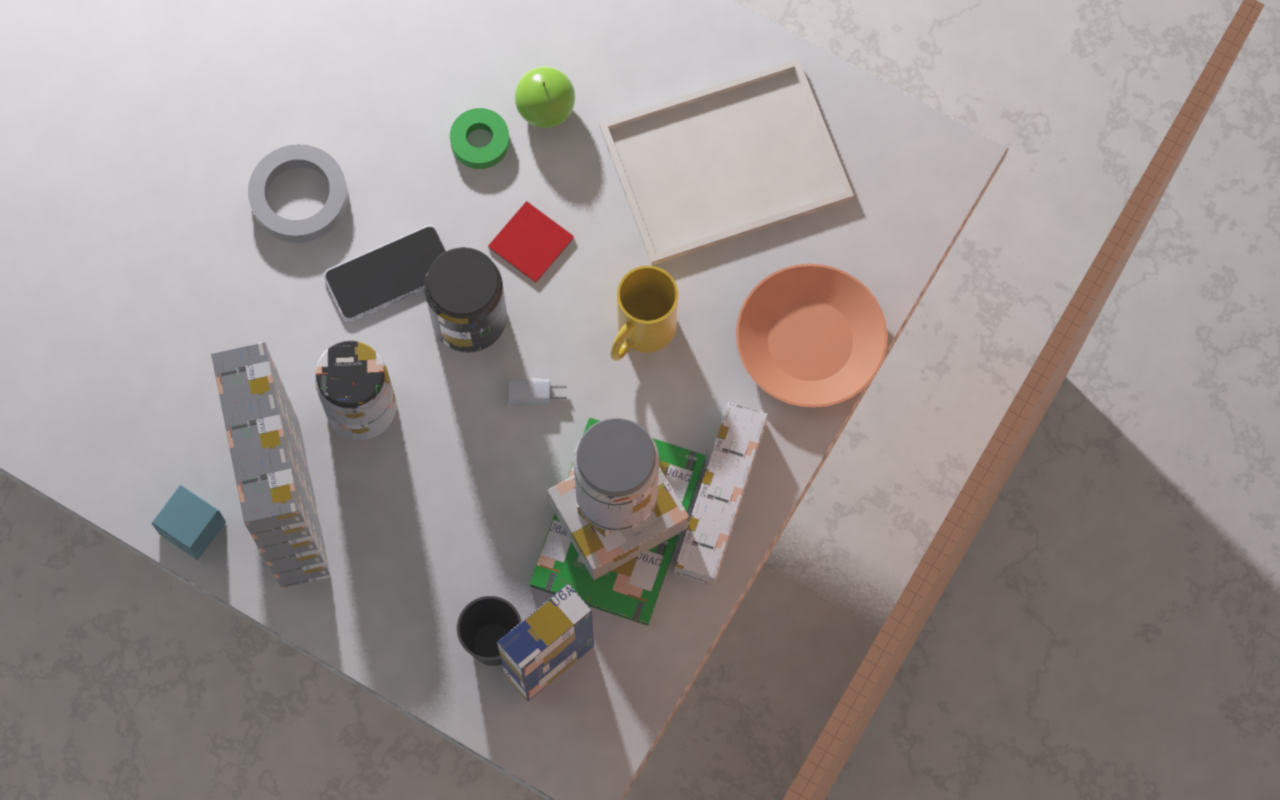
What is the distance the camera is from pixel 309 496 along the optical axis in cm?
280.0

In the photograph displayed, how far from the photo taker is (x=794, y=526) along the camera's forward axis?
3.523 metres

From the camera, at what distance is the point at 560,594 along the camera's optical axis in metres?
2.672

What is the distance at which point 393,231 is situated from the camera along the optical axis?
9.802 ft

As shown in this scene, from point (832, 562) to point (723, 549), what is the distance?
693mm

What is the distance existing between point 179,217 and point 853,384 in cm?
80.8

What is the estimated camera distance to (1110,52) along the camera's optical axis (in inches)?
147.09

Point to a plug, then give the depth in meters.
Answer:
[531,392], 2.911 meters

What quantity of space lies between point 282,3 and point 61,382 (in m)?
0.531

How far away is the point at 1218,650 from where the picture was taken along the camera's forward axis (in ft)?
11.399

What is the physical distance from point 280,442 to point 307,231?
16.76 inches

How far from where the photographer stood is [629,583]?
2.849 m

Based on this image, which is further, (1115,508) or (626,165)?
(1115,508)

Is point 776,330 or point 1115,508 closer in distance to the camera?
point 776,330

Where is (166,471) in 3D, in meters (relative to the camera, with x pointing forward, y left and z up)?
(2.901, 0.536, -0.081)

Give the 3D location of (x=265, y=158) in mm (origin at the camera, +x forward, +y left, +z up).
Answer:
(2988, 437, 281)

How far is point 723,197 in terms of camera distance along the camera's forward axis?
2.999 m
